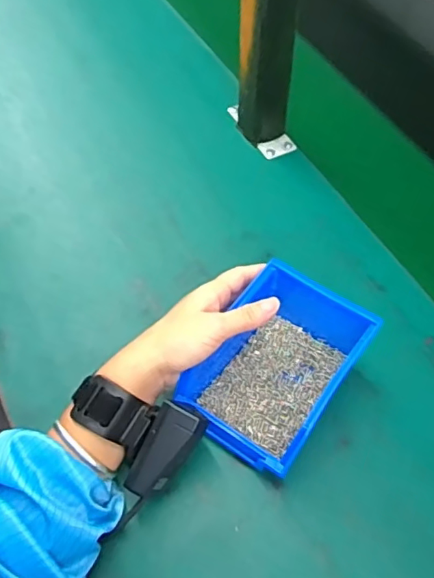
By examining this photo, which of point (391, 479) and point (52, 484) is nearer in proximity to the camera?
point (52, 484)

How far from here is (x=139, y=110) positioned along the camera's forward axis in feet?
2.189

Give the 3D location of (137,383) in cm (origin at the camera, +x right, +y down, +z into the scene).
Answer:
(-5.6, 6.8, 38.2)

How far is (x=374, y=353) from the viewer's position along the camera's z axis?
1.561ft

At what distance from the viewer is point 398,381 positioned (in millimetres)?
459

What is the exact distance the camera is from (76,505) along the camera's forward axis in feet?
1.190

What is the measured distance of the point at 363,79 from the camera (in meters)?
1.780

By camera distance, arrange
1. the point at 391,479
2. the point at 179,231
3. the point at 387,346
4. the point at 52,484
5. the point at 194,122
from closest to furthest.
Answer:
1. the point at 52,484
2. the point at 391,479
3. the point at 387,346
4. the point at 179,231
5. the point at 194,122

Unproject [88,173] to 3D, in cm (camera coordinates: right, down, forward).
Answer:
(-13.7, -12.3, 60.1)

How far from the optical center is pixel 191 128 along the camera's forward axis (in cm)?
64.7

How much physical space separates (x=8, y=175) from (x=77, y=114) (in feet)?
0.380

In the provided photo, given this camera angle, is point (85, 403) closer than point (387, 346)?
Yes

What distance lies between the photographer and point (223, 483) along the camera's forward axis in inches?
16.08

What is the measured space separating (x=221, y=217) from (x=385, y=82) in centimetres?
145.8

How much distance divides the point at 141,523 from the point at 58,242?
0.288 m

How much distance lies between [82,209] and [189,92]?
22.1cm

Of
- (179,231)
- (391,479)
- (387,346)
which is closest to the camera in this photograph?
(391,479)

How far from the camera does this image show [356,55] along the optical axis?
5.665 ft

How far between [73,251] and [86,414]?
21.7 centimetres

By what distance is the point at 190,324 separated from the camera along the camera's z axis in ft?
1.268

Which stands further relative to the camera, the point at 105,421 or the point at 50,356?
the point at 50,356

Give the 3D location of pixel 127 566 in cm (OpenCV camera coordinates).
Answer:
(-6.5, 20.2, 37.9)

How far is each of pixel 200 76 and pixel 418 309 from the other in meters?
0.416
